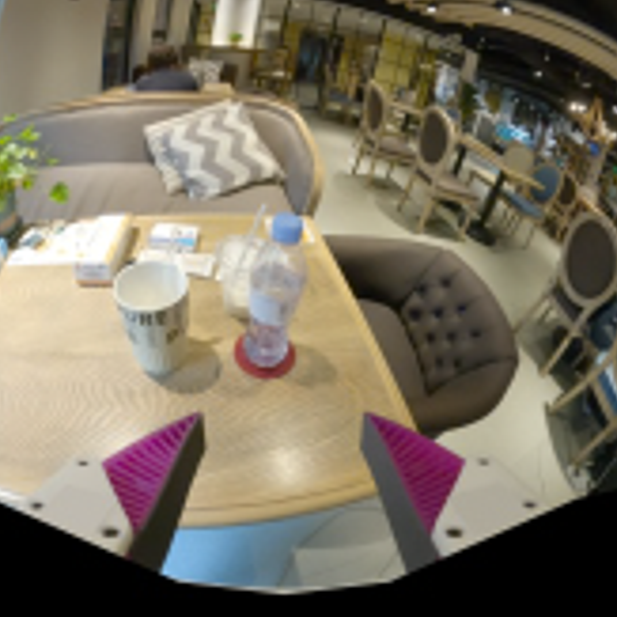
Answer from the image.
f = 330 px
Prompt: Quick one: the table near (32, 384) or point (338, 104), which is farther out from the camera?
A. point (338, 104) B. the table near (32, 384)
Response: A. point (338, 104)

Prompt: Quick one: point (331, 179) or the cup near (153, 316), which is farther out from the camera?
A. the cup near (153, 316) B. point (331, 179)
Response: B. point (331, 179)

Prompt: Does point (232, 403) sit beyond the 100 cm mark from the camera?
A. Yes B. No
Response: B. No

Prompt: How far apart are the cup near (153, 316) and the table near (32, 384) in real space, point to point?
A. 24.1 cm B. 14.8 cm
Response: A. 24.1 cm

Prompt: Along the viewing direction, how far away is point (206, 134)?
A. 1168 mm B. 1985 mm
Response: A. 1168 mm

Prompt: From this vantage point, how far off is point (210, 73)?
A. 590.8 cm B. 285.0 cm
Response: B. 285.0 cm

